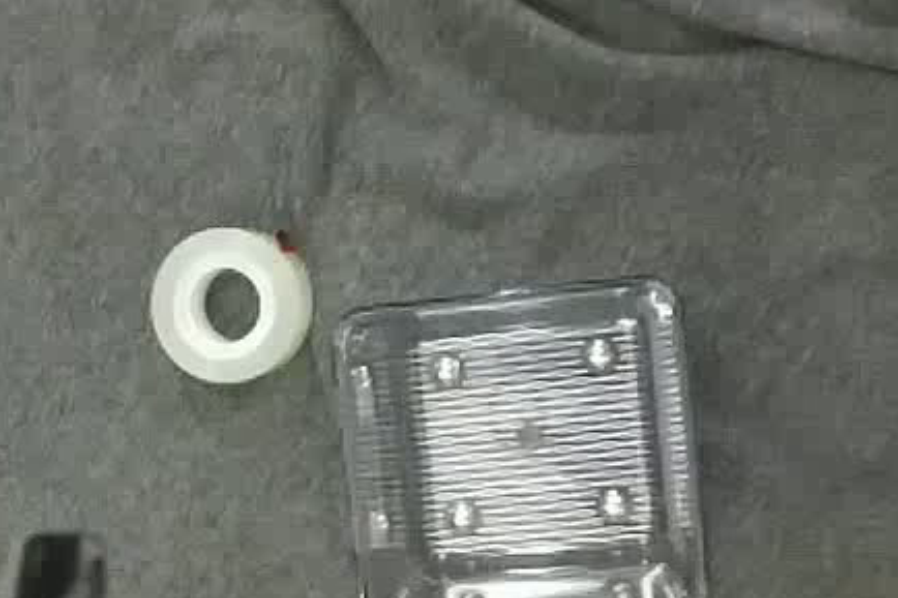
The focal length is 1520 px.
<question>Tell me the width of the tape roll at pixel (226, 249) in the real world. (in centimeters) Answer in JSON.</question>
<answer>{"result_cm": 5.6}</answer>
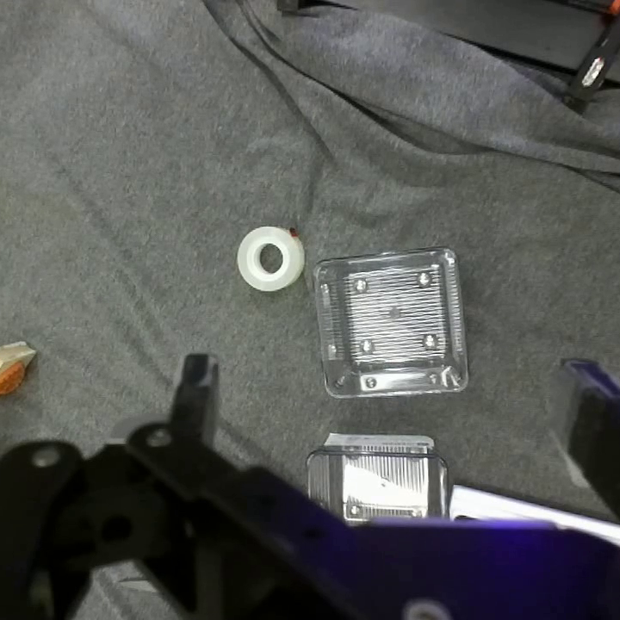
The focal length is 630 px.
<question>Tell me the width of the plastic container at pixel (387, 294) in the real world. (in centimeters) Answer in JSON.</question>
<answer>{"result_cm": 11.4}</answer>
